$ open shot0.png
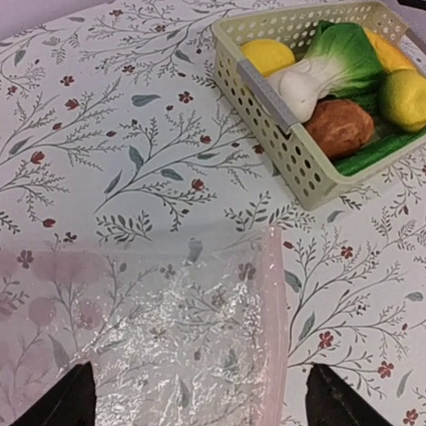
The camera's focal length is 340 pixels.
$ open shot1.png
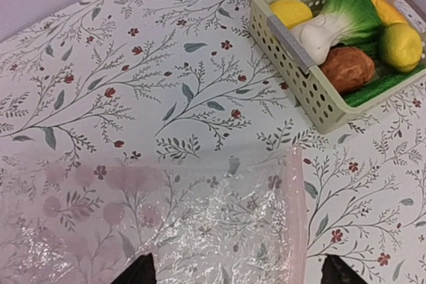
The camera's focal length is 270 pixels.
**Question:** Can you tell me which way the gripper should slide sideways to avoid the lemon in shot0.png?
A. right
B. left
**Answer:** B

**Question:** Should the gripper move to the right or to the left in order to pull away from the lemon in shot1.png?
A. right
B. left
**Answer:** B

